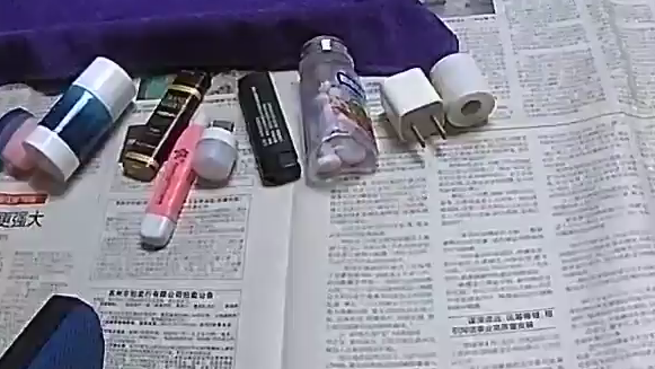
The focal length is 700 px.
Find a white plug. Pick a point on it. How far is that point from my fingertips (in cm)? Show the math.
Where the fingertips would meet: at (404, 298), depth: about 12.9 cm
White plug: at (413, 107), depth: about 37.4 cm
Ahead = object depth - fingertip depth = 37.4 - 12.9 = 24.5 cm
Right of the fingertips: about 0.7 cm
Down from the fingertips: about -3.6 cm
Total distance = sqrt(ahead^2 + right^2 + down^2) = sqrt(24.5^2 + 0.7^2 + (-3.6)^2) = 24.8 cm
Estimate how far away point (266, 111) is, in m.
0.397
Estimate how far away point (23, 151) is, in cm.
38.5
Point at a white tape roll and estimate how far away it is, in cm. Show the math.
Position in the image: (469, 103)
Edges: (449, 55), (477, 125)
Size in pixels = sqrt((477 - 449)^2 + (125 - 55)^2) = 75 px
True size: about 4.2 cm
Depth = focal length * true size / size in pixels = 700 * 4.2 / 75 = 39.2 cm
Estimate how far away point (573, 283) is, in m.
0.324
